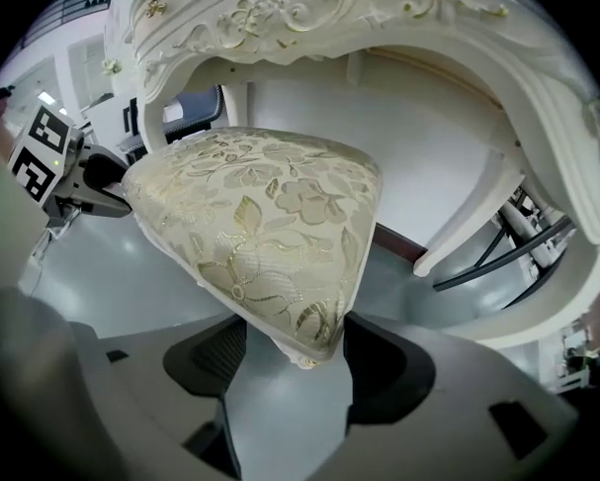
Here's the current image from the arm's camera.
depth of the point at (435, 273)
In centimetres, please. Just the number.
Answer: 49
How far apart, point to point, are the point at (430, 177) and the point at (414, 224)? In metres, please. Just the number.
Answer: 0.17
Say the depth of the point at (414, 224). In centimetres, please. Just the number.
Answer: 45
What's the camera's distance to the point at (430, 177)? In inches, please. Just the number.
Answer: 13
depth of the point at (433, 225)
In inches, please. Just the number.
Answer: 16
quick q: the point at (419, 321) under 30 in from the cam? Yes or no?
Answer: yes
